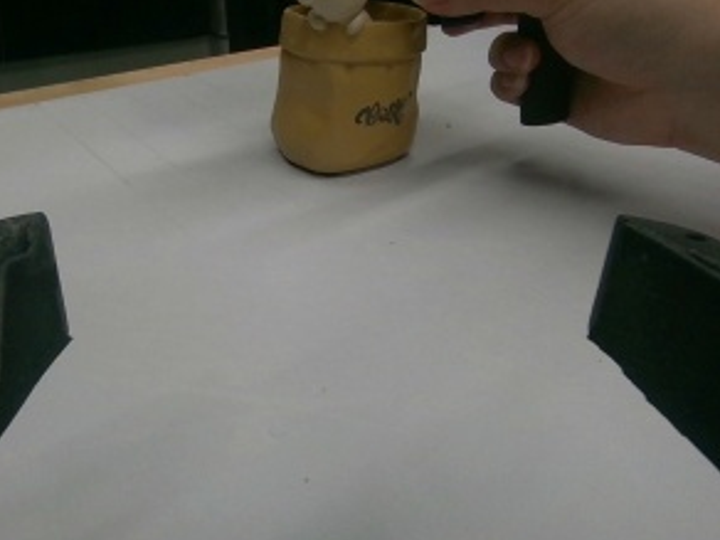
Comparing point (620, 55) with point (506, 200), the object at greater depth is point (506, 200).
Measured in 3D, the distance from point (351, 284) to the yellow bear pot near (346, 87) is 0.108 m.
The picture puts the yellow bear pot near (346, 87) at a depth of 0.267 m.
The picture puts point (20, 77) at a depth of 1.402 m.
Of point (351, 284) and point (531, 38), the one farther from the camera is point (531, 38).
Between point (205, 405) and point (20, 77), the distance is 1.643 m.
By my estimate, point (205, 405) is 0.163 m from the camera.
